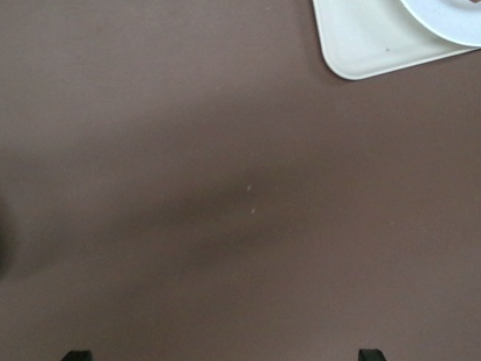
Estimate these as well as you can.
To bring the tool in line with the tray at (371, 36), nudge it right.
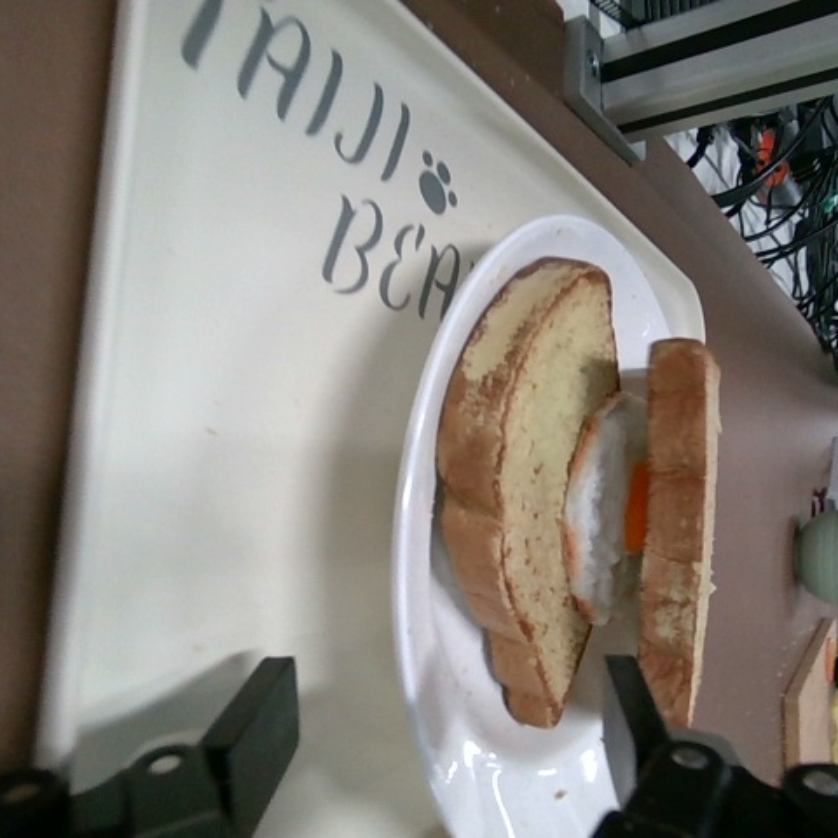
To bring the tool in line with the plate at (505, 777), nudge it right.
